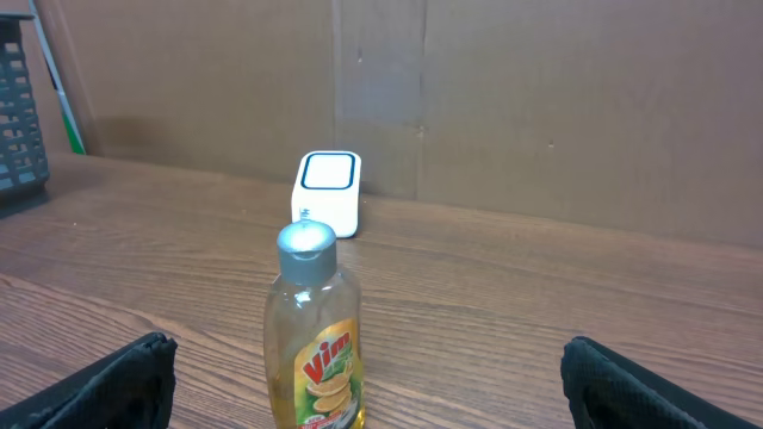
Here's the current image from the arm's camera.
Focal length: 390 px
For the fingertips to be even with the bottle at pixel (x=314, y=364), the arm must advance 9.3 centimeters.
In the wrist camera image, pointing straight at the bottle at pixel (x=314, y=364) requires the gripper to move down.
Measured sideways from the fingers, the position of the bottle at pixel (x=314, y=364) is 3.7 centimeters to the left.
